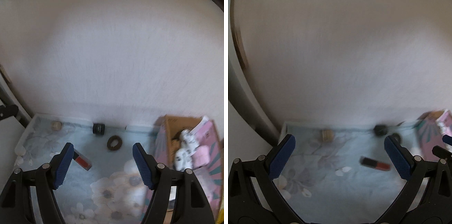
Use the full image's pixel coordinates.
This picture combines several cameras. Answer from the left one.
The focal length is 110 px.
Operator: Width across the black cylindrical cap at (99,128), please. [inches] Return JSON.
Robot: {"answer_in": 1.4}
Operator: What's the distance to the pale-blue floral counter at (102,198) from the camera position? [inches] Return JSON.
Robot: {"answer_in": 7.7}
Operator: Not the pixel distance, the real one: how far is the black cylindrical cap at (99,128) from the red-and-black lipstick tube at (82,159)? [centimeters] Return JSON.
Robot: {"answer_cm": 9.8}
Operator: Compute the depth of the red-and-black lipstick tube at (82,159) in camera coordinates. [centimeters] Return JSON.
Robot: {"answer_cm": 25.6}
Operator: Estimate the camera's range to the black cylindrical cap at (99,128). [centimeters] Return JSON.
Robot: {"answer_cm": 29.9}
